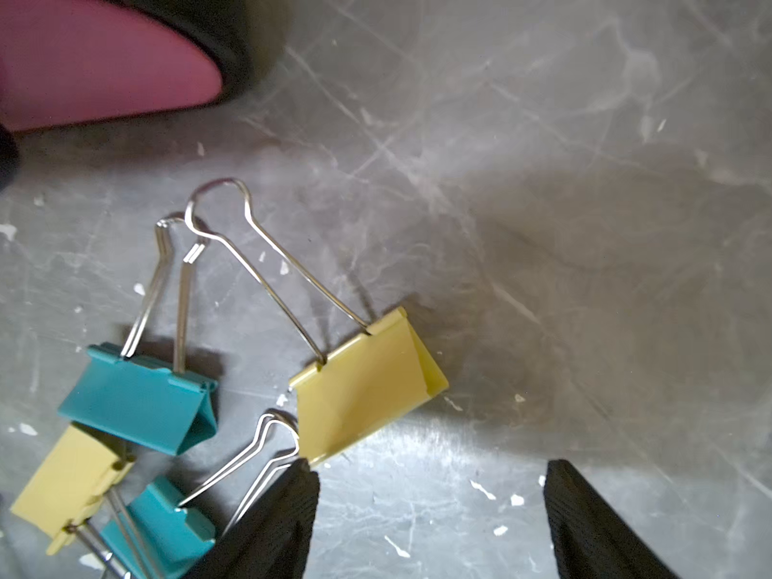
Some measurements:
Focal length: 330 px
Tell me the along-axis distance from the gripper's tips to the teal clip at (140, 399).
~3.1 centimeters
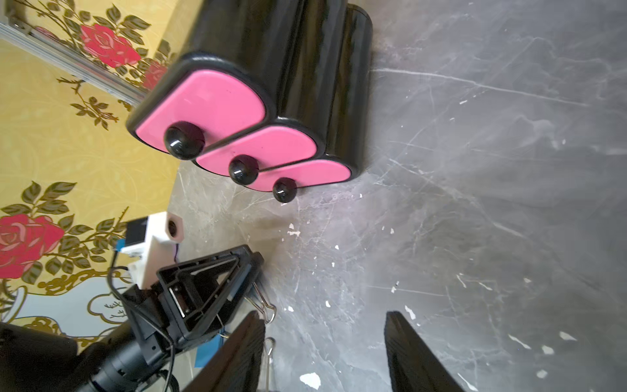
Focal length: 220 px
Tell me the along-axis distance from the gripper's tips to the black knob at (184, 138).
~12.0 centimeters
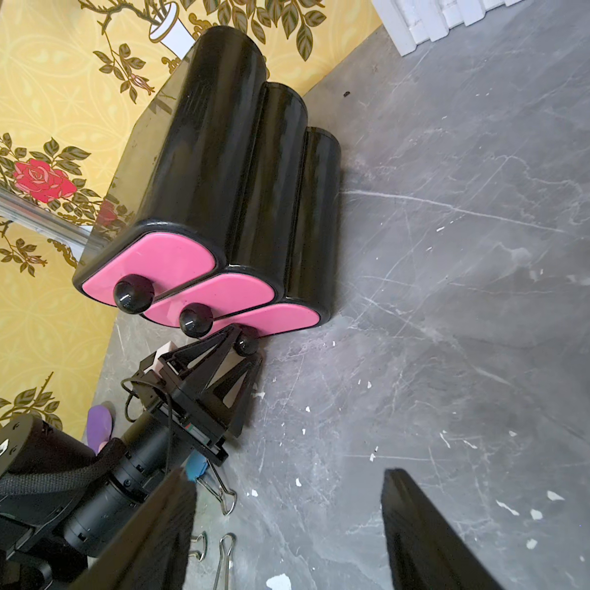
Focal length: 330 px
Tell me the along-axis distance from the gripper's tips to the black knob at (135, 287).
~17.6 centimeters
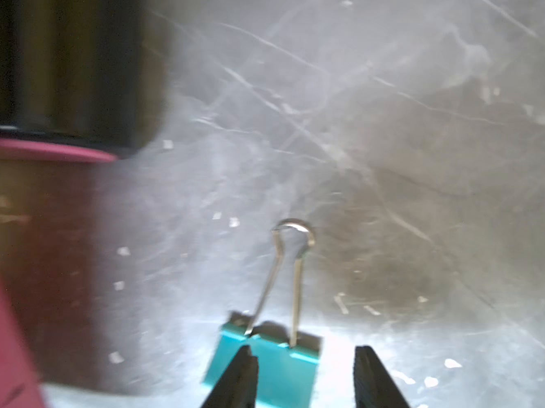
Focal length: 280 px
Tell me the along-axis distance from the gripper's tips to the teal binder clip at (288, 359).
~2.7 centimeters
